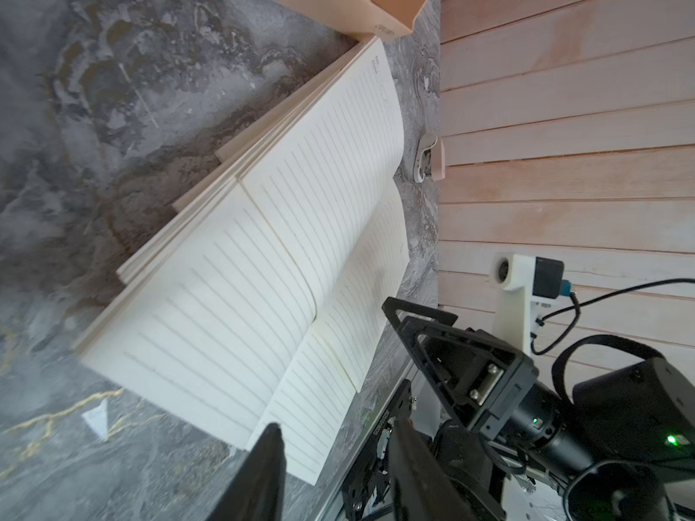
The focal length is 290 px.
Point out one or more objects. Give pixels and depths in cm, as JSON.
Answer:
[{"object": "notebook", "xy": [267, 253], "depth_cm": 17.3}]

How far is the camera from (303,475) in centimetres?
26.8

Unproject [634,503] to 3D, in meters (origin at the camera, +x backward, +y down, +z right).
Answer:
(-0.220, 0.169, 0.212)

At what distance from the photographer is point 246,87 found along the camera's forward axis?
183mm

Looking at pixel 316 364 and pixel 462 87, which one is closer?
pixel 316 364

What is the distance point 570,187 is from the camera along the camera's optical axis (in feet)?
1.59

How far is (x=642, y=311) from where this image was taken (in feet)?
1.61

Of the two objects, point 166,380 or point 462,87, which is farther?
point 462,87

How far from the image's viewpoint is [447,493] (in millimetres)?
64

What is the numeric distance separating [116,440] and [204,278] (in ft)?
0.28

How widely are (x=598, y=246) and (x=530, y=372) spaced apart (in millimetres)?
408

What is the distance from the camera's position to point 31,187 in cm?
10.8

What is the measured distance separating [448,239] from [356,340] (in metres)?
0.37

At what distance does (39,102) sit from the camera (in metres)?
0.11

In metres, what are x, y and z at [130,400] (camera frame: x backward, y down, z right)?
(-0.142, 0.066, -0.110)

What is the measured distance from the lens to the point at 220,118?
6.71 inches

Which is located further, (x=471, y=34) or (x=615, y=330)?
(x=615, y=330)

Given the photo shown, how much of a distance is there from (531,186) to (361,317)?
0.39 meters
